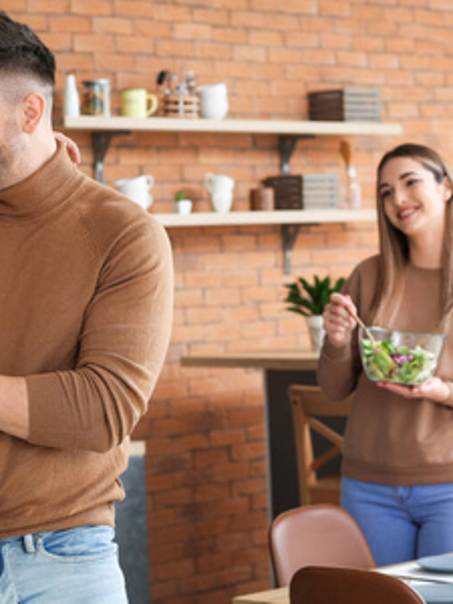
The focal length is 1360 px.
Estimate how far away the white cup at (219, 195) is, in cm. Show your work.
Edge pixels: (219, 174), (219, 213)
Actual size ≈ 15.5 cm
Apparent size = 213 - 174 = 39 px
Distance from the camera = focal length × actual size / apparent size = 1360 × 15.5 / 39 = 540.5 cm
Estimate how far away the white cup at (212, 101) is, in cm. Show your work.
Edge pixels: (214, 83), (214, 119)
Actual size ≈ 14.3 cm
Apparent size = 119 - 83 = 36 px
Distance from the camera = focal length × actual size / apparent size = 1360 × 14.3 / 36 = 540.2 cm
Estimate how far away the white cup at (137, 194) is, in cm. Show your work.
Edge pixels: (114, 184), (154, 184)
Actual size ≈ 14.6 cm
Apparent size = 154 - 114 = 40 px
Distance from the camera = focal length × actual size / apparent size = 1360 × 14.6 / 40 = 496.4 cm
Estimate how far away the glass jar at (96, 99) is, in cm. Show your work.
Edge pixels: (96, 78), (96, 115)
Actual size ≈ 13.7 cm
Apparent size = 115 - 78 = 37 px
Distance from the camera = focal length × actual size / apparent size = 1360 × 13.7 / 37 = 503.6 cm
